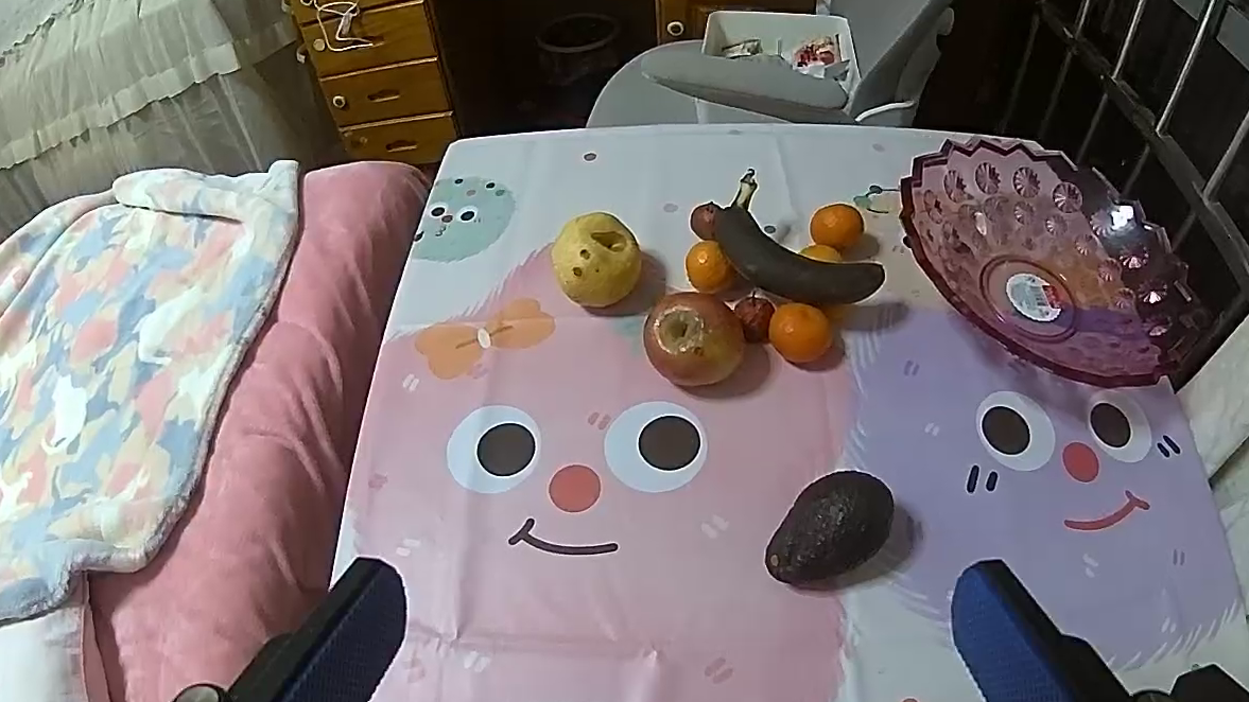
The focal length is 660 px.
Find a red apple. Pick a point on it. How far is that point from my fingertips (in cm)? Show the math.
Where the fingertips would meet: at (670, 551), depth: about 13.1 cm
Red apple: at (692, 337), depth: about 42.3 cm
Forward = object depth - fingertip depth = 42.3 - 13.1 = 29.2 cm
Right of the fingertips: about 1.3 cm
Down from the fingertips: about -6.3 cm
Straight-line distance = sqrt(forward^2 + right^2 + down^2) = sqrt(29.2^2 + 1.3^2 + (-6.3)^2) = 29.9 cm
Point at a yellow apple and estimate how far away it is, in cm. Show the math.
Location: (599, 259)
Edges: (562, 227), (629, 294)
Apparent size = sqrt((629 - 562)^2 + (294 - 227)^2) = 95 px
True size: about 7.1 cm
Depth = focal length * true size / apparent size = 660 * 7.1 / 95 = 49.3 cm
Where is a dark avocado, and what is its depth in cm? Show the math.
Location: (829, 529)
Edges: (797, 587), (871, 475)
Apparent size = sqrt((871 - 797)^2 + (587 - 475)^2) = 134 px
True size: about 7.7 cm
Depth = focal length * true size / apparent size = 660 * 7.7 / 134 = 37.9 cm
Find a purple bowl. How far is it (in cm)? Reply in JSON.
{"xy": [1048, 288], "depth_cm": 50.2}
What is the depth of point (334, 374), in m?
0.676
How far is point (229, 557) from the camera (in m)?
0.519
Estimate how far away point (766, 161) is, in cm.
60.3
